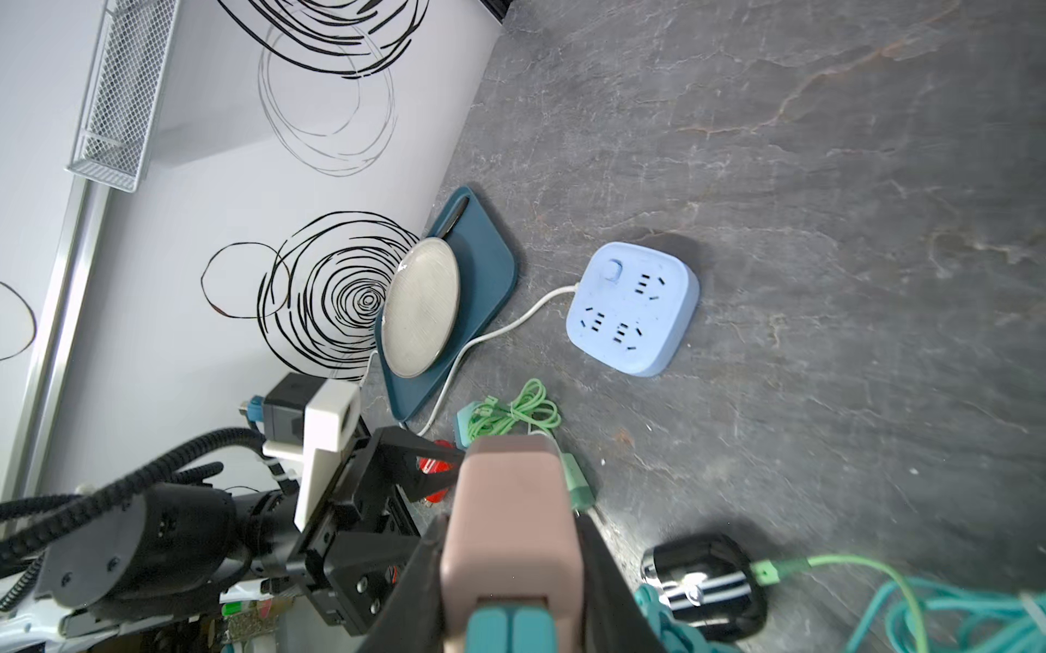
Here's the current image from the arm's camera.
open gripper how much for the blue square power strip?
10.0 centimetres
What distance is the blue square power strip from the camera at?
30.5 centimetres
